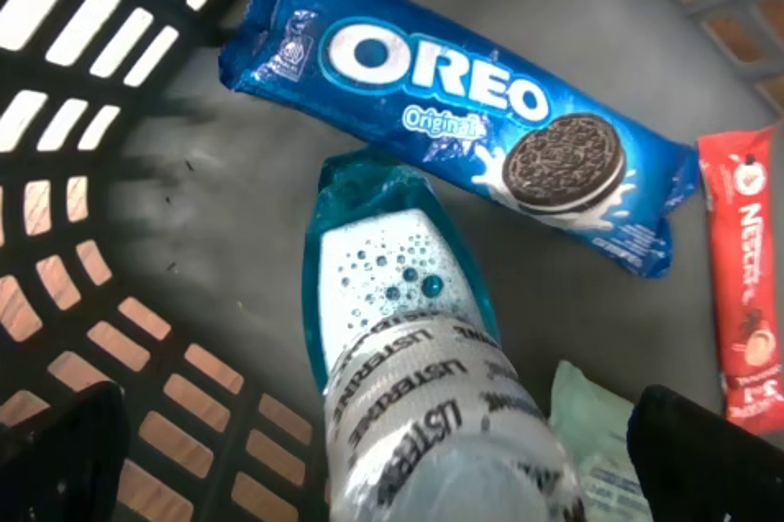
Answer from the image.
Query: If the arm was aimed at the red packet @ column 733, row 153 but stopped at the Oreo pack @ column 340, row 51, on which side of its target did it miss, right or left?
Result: left
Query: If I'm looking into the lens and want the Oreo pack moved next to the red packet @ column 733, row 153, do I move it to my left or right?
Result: left
